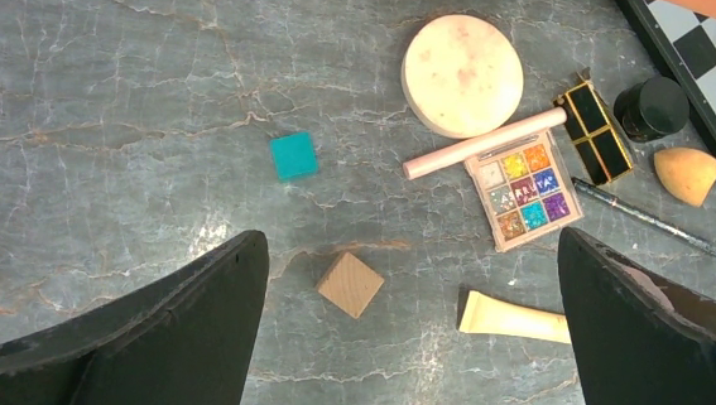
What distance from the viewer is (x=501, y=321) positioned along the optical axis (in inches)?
14.37

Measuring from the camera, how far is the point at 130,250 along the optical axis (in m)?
0.348

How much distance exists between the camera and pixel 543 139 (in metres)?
0.390

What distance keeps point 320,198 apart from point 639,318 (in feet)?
0.943

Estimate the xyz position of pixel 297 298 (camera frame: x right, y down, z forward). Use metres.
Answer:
(-0.037, 0.061, 0.359)

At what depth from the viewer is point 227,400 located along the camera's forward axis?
0.402 ft

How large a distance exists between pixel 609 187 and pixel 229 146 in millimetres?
279

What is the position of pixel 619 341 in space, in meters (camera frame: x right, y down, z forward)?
(0.050, 0.026, 0.100)

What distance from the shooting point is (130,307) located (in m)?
0.098

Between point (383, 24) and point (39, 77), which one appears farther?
point (383, 24)

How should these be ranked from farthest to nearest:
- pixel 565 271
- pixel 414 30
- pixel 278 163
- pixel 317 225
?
pixel 414 30 → pixel 317 225 → pixel 278 163 → pixel 565 271

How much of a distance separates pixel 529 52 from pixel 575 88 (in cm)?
4.6

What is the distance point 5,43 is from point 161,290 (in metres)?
0.322

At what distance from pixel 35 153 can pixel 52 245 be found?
56 millimetres

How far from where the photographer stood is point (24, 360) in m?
0.072

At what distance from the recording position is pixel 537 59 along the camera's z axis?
402 mm

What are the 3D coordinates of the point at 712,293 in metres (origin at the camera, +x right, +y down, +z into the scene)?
(0.280, 0.073, 0.405)

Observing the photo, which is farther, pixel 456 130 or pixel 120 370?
pixel 456 130

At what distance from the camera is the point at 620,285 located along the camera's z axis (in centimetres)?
9.8

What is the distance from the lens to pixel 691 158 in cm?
37.6

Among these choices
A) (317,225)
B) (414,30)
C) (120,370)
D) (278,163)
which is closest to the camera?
(120,370)

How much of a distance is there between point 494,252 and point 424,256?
51 mm

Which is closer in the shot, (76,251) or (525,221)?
(76,251)
